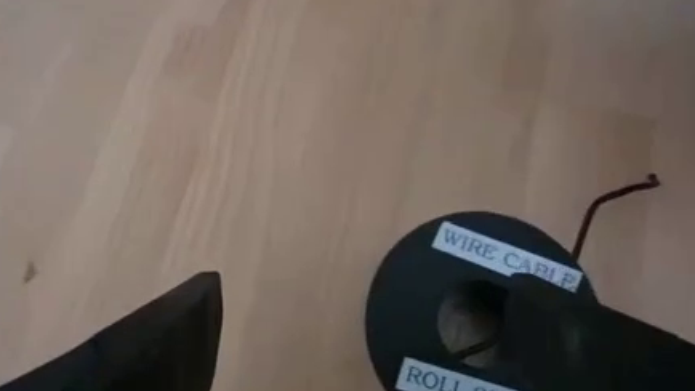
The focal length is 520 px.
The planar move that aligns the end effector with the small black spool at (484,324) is 3.9 cm to the right and 3.0 cm down.
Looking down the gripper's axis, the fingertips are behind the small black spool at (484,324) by 3.7 cm.
